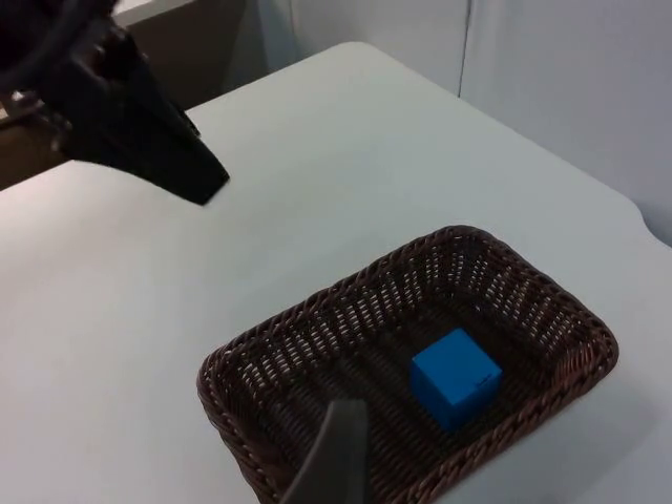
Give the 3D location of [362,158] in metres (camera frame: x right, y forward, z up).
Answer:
(0.034, 0.781, 0.137)

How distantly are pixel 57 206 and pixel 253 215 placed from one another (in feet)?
0.752

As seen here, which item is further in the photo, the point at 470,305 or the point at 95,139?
the point at 470,305

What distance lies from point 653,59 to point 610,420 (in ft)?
1.113

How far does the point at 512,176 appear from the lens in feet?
2.449

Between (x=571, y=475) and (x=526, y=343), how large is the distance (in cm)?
11.6

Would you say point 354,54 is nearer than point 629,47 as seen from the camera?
No

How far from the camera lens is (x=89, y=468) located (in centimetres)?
52.2

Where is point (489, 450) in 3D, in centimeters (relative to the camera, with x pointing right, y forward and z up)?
(10.7, 44.4, -12.5)

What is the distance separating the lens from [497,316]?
1.938ft

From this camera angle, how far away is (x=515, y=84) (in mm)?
765

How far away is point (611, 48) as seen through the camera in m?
0.638

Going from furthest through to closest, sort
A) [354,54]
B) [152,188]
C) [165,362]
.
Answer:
[354,54] → [152,188] → [165,362]

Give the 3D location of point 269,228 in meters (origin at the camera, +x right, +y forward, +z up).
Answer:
(-0.072, 0.704, 0.046)

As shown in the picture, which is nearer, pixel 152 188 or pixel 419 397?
pixel 419 397

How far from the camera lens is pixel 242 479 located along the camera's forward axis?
51.0cm

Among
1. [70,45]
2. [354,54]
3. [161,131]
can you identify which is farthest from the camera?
[354,54]

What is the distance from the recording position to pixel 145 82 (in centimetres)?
27.2

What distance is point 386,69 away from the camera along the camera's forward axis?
912 mm

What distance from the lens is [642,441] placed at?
520 mm

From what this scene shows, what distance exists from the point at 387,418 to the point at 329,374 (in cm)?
6.6

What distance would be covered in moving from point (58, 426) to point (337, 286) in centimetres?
26.6

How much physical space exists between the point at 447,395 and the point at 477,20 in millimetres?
489
